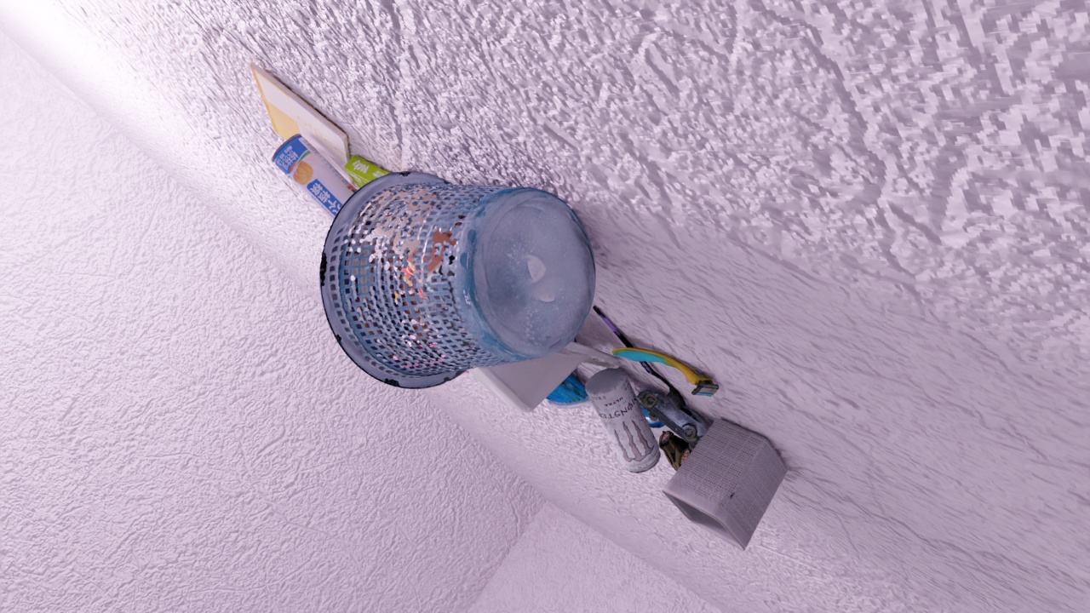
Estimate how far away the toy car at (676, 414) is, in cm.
99.7
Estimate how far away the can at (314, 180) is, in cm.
104.6
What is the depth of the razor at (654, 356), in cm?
87.5
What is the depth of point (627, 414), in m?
1.03
